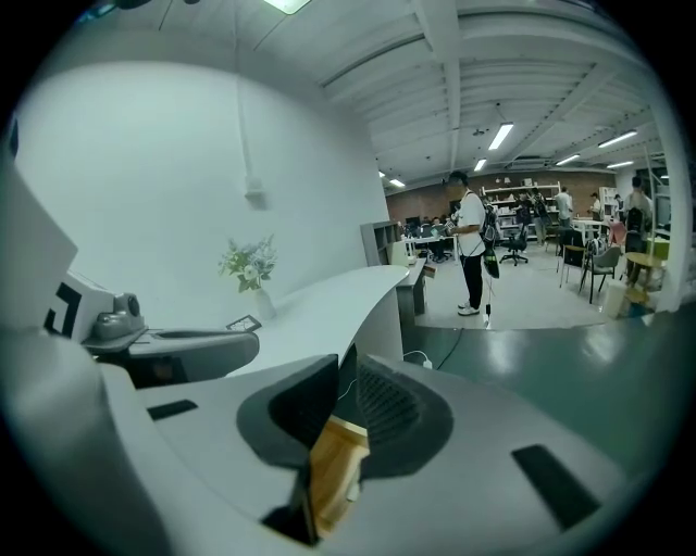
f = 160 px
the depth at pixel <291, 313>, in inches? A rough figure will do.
23
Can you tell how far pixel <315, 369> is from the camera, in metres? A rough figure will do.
0.08
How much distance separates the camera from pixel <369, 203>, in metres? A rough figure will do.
1.52
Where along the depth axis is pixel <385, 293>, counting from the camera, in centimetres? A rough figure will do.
57
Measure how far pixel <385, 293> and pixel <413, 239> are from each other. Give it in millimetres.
2769
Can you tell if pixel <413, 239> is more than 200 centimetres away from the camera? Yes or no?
Yes.
